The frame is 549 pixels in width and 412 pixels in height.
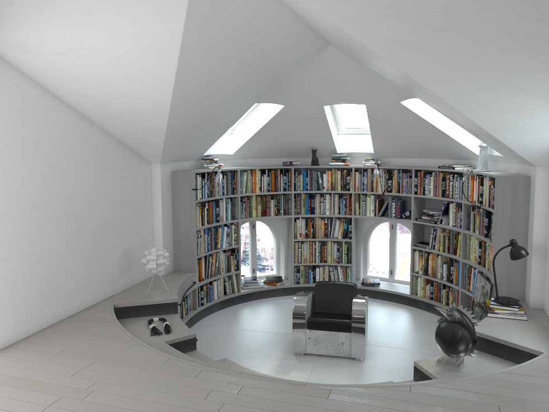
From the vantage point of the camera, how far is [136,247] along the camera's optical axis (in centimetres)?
620

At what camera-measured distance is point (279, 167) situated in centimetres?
768

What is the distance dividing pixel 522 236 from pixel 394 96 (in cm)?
219

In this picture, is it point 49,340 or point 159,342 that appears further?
point 159,342

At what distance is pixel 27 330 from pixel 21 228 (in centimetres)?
94

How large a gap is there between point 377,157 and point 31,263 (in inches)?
198

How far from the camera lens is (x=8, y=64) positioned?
4.22 m

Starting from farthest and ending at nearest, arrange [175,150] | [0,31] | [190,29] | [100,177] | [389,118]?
[389,118] → [175,150] → [100,177] → [0,31] → [190,29]

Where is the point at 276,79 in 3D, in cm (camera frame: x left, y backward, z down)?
(-3, -588, -149)

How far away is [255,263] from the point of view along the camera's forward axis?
11.4 m

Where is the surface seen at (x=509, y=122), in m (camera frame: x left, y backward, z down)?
(-1.99, -4.24, -0.71)

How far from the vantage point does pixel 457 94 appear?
390cm

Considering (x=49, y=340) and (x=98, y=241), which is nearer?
(x=49, y=340)

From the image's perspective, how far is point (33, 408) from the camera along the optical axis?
335 centimetres

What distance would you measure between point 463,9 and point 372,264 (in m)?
27.9

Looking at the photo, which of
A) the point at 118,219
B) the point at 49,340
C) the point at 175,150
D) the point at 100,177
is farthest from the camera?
the point at 175,150

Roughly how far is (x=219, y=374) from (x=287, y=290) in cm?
419

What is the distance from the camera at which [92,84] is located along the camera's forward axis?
4.45 meters

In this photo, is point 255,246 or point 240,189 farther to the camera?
point 255,246

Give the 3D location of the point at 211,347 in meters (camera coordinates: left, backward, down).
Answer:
(0.75, -6.00, 1.69)

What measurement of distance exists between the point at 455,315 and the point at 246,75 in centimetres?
303

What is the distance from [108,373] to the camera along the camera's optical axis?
3.83m

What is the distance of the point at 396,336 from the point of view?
6343 millimetres
